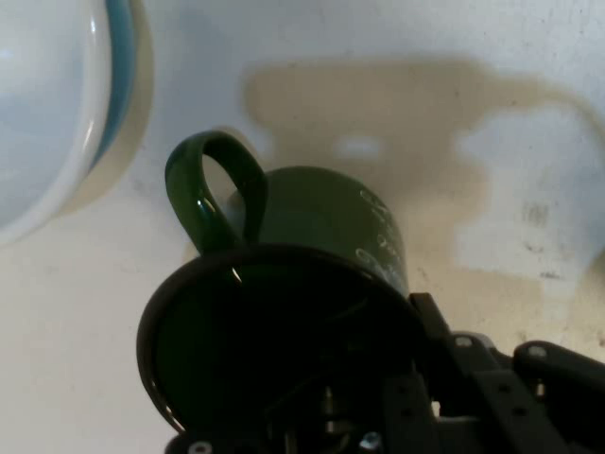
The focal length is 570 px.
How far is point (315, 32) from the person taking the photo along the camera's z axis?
226mm

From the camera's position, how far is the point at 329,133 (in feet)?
0.78

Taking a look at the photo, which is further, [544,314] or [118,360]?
[118,360]

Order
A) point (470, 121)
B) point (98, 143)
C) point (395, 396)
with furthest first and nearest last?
point (470, 121) → point (98, 143) → point (395, 396)

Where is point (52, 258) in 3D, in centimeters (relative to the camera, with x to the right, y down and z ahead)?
(-12.3, 1.6, 28.4)

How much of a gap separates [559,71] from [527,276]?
0.08 m

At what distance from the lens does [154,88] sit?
24.7 cm

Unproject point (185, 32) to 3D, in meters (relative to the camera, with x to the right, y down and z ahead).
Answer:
(-0.048, -0.080, 0.237)

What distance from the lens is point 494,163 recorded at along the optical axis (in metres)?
0.23

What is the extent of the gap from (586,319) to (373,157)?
0.11 metres

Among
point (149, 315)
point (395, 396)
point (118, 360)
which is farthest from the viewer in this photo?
point (118, 360)

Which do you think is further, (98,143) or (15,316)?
(15,316)

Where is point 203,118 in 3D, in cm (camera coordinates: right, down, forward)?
(-4.3, -4.6, 24.6)

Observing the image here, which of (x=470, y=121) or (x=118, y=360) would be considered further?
(x=118, y=360)

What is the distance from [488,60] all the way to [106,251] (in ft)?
0.62

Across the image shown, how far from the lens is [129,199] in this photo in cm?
26.5

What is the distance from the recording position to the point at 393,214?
0.790ft

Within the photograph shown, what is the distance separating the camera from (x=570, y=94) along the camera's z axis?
0.21 metres

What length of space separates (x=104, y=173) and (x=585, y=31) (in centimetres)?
20.6

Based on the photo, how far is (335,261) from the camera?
0.14 meters

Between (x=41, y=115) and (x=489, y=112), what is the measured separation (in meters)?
0.19

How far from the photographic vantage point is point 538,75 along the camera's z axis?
213 millimetres

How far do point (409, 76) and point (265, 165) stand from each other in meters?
0.07
